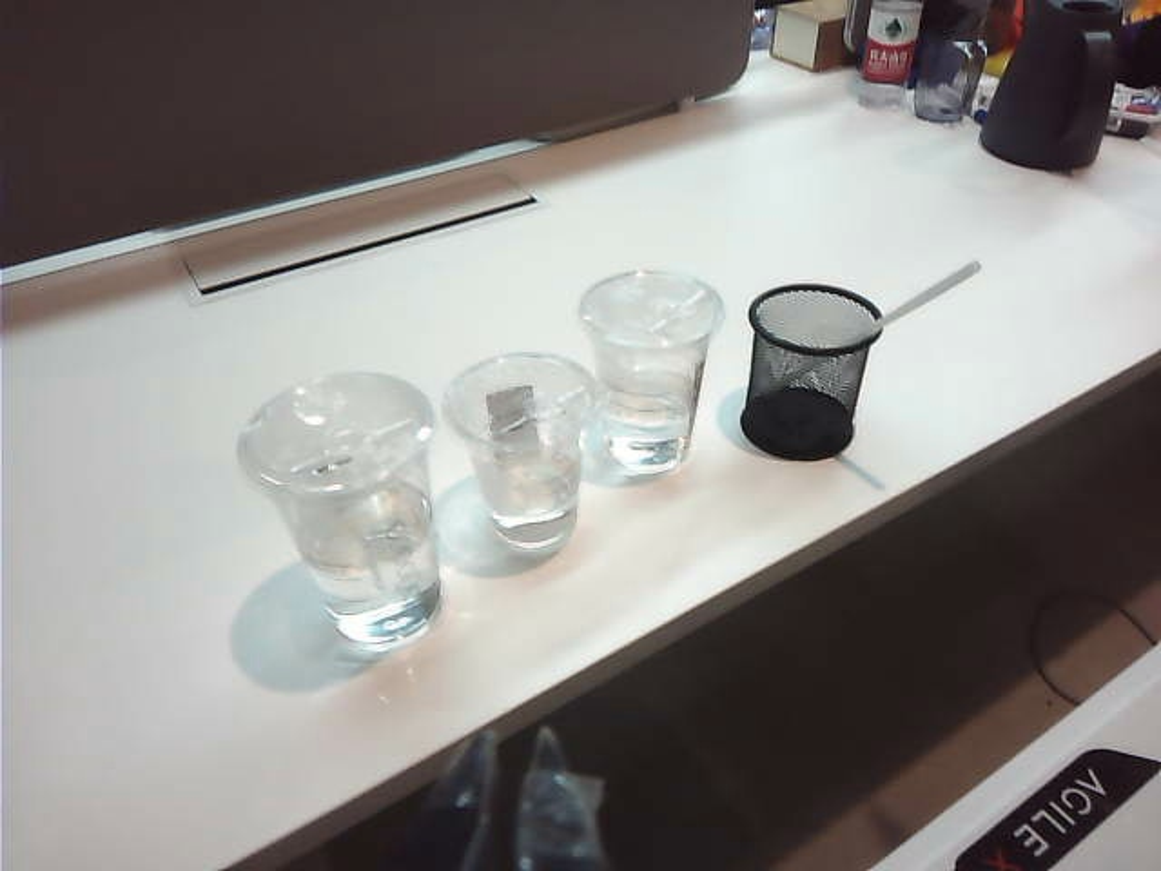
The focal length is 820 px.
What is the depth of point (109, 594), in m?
0.525
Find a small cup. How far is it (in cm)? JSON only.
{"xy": [521, 445], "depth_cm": 47.1}
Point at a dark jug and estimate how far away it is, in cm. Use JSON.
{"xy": [1049, 84], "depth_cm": 94.5}
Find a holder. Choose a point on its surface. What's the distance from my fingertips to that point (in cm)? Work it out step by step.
Where the fingertips would meet: pixel (515, 767), depth ≈ 9.5 cm
Holder: pixel (809, 363), depth ≈ 55.8 cm
Ahead = object depth − fingertip depth = 55.8 − 9.5 = 46.3 cm
Right of the fingertips ≈ 15.4 cm
Down from the fingertips ≈ -8.8 cm
Distance = √(ahead² + right² + down²) = √(46.3² + 15.4² + (-8.8)²) = 49.6 cm
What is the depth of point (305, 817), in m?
0.414
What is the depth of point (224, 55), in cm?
80.7
